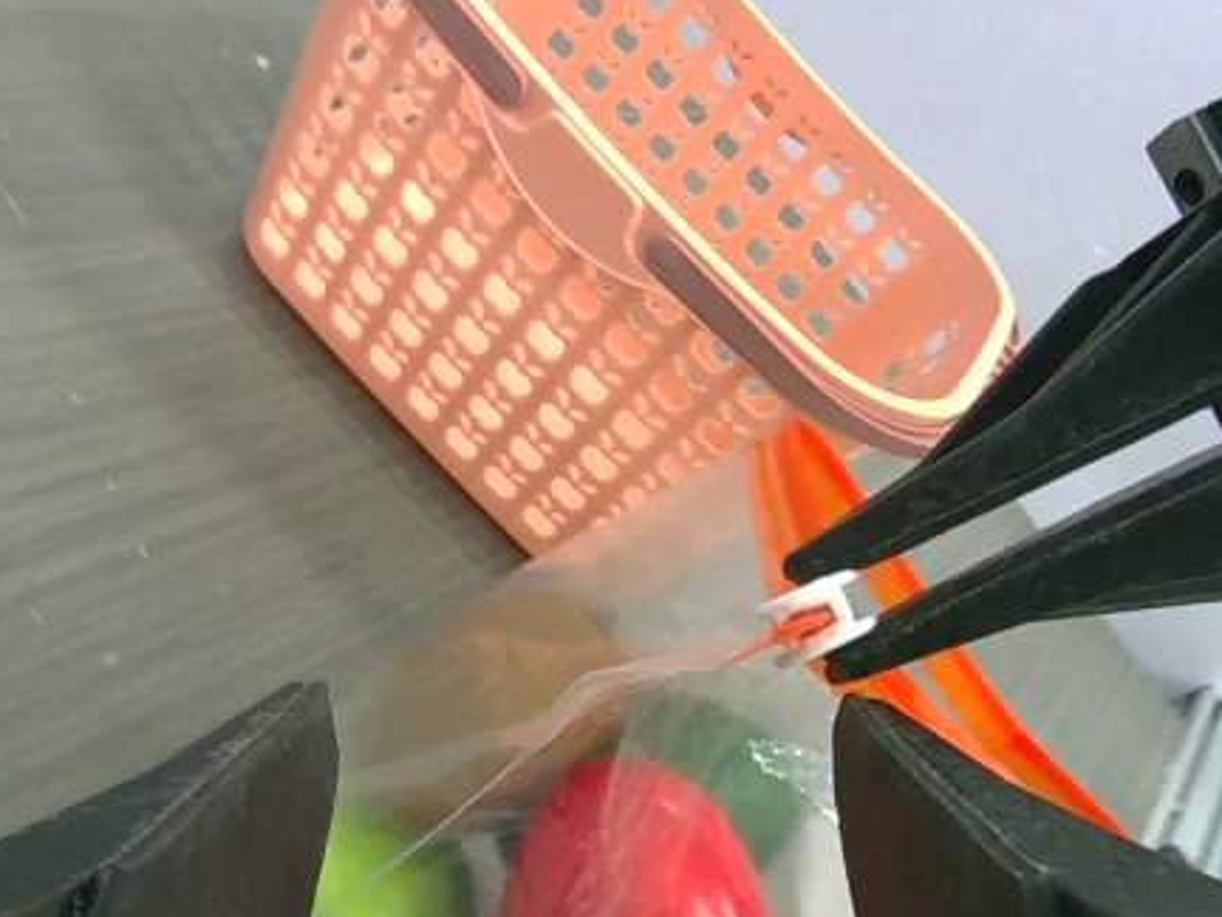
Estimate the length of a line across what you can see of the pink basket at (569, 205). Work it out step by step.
True size ≈ 23.4 cm
Edge pixels: (390, 406), (782, 42)
Apparent size = sqrt((782 - 390)^2 + (406 - 42)^2) = 535 px
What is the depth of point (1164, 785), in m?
0.70
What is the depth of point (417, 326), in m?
0.42
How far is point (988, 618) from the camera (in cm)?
14.4
